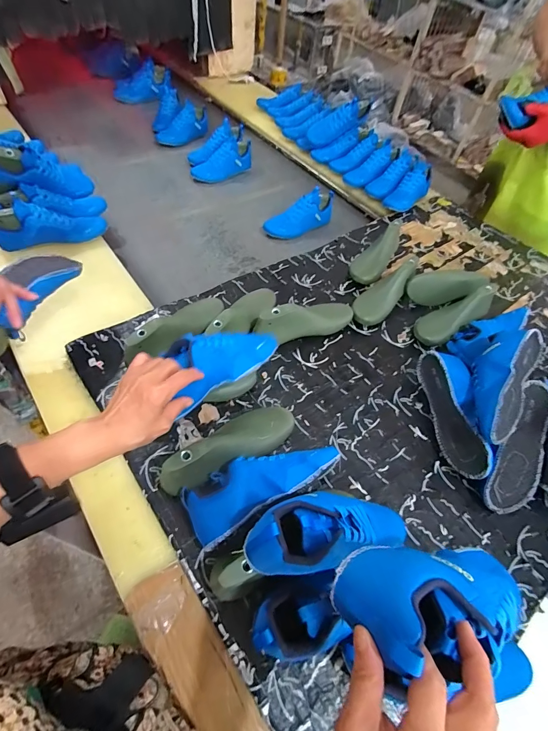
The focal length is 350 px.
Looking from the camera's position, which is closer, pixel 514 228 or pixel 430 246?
pixel 430 246

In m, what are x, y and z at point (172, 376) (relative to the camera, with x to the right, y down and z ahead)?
(-0.117, 0.013, 0.406)

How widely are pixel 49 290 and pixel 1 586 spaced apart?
1073 millimetres

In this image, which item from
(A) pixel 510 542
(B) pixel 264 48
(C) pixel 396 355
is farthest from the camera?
(B) pixel 264 48

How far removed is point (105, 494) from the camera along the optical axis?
549mm

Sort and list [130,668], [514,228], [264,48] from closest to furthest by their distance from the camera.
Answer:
[130,668] → [514,228] → [264,48]

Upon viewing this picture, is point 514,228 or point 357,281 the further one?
point 514,228

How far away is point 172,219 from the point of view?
1.072m

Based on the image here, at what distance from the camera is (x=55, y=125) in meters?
1.394

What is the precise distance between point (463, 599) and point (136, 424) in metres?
0.330

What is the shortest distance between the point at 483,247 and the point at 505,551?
83.4 cm

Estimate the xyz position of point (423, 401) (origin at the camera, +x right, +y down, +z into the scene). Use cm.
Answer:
(29.0, 7.0, 68.5)

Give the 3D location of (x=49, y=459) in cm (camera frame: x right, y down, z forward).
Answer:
(-21.7, 9.1, 34.1)

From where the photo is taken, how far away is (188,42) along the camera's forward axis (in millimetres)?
1526

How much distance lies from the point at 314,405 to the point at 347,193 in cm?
87.2

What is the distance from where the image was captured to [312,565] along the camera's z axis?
38.1cm

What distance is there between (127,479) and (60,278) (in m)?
0.358

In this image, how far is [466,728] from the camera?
0.211 m

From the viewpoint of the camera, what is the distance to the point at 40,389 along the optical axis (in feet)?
2.144

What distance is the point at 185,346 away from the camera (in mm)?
499

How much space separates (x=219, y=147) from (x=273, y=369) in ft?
3.098

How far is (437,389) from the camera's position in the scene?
63.8cm

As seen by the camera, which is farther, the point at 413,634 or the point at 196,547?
the point at 196,547
